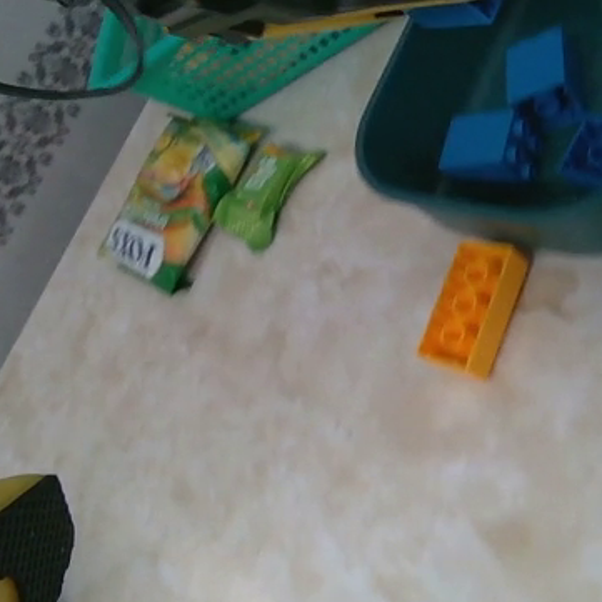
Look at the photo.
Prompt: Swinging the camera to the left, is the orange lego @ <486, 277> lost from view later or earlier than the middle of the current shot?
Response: earlier

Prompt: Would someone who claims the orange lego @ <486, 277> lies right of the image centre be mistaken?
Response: no

